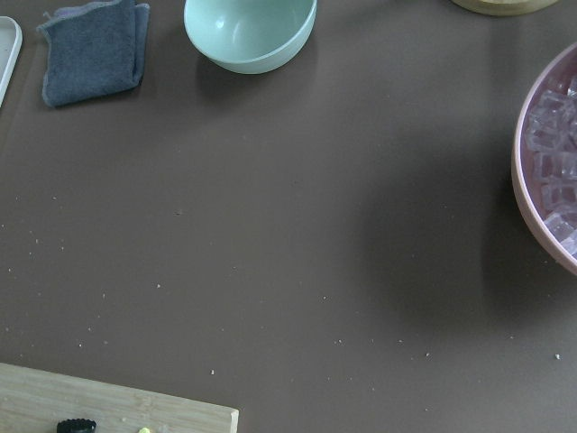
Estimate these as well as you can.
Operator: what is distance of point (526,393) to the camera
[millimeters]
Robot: 326
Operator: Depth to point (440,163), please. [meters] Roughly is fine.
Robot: 0.38
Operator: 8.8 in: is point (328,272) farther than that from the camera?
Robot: yes
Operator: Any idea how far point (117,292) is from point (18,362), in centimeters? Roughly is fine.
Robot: 13
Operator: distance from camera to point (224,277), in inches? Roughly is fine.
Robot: 16
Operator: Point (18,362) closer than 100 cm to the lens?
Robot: yes
